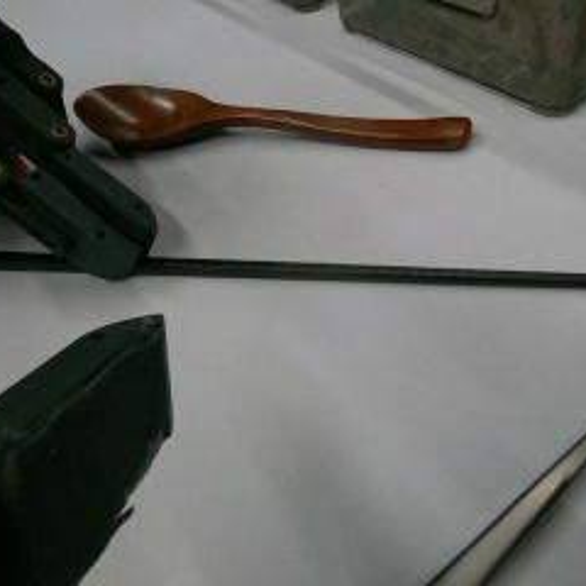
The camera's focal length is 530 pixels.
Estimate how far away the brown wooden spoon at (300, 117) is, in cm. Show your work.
Actual span: about 17.3 cm
Edge pixels: (79, 117), (467, 117)
Span in the image = 467 - 79 = 388 px
Depth = focal length * actual span / span in the image = 530 * 17.3 / 388 = 23.6 cm
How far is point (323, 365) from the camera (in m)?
0.16
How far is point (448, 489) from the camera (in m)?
0.13
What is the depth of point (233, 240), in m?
0.20
